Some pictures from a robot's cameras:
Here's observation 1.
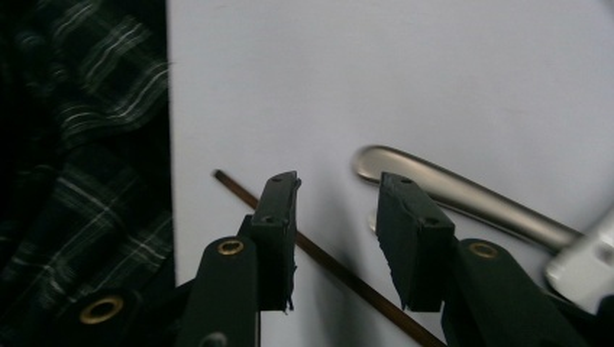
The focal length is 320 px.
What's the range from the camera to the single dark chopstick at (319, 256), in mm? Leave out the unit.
125

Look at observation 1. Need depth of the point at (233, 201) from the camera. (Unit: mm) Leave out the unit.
136

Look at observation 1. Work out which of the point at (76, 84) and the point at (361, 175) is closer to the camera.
point at (361, 175)

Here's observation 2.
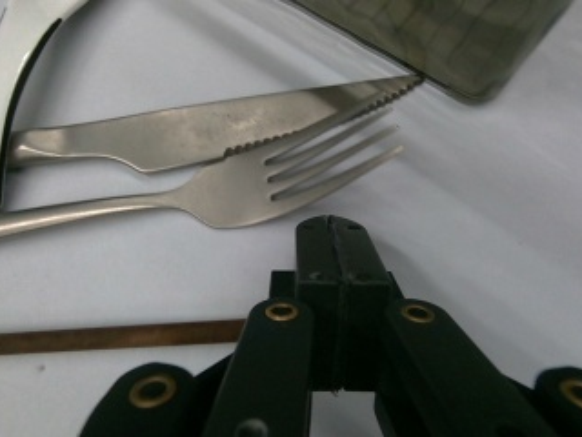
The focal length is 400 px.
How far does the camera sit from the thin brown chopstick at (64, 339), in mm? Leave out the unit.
102

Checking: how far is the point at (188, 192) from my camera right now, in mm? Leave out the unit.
117

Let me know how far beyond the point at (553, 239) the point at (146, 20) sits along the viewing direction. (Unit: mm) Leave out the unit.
27

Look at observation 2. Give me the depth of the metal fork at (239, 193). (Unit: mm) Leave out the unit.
117

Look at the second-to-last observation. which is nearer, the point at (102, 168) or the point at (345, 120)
point at (345, 120)

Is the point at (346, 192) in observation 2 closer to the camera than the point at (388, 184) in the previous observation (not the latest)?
nope

